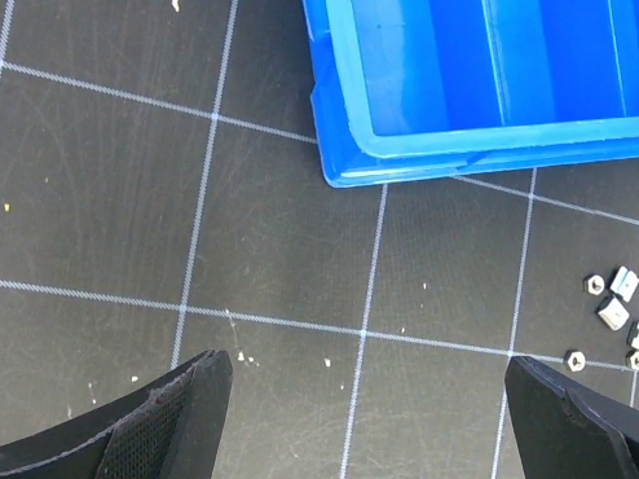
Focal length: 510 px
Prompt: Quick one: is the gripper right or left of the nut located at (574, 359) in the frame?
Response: left

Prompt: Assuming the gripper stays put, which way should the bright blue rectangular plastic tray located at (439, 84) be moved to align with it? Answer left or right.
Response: left

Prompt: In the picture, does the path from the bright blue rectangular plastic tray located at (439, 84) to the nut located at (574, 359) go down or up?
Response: down

